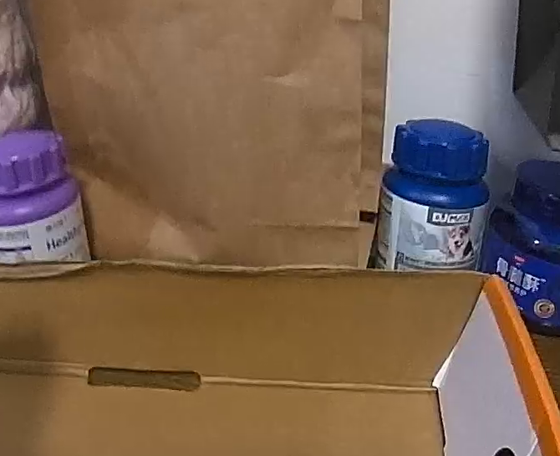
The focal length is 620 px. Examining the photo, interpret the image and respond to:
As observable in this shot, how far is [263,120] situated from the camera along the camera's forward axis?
12.50 inches

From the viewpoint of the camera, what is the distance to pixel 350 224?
33.7 cm

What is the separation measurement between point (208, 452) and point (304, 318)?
0.073 metres

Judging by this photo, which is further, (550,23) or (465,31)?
(465,31)

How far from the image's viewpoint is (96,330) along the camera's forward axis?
0.944ft

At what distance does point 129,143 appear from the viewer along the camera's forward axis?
1.146 ft

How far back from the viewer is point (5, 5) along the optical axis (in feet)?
1.097

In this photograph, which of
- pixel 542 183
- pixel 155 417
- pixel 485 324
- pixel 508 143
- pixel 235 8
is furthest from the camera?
pixel 508 143

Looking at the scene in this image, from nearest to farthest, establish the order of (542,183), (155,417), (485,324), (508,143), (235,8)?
(485,324), (155,417), (235,8), (542,183), (508,143)

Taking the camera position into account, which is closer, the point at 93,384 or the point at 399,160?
the point at 93,384

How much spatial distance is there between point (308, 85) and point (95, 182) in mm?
148

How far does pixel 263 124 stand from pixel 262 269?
0.296 feet

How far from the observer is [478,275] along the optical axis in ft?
0.845

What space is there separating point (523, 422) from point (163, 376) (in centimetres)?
17.5

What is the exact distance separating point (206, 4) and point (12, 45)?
132 millimetres

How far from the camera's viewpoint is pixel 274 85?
0.311m

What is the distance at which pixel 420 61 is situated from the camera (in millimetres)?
365

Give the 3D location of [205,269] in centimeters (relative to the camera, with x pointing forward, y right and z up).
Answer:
(26.6, -3.2, -1.8)

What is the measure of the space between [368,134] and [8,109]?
0.212 metres

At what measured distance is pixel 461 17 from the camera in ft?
1.139

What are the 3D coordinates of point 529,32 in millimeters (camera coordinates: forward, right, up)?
(299, 128, 109)

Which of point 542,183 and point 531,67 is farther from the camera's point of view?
point 542,183

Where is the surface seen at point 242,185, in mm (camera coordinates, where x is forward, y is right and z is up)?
(333, -20, 23)
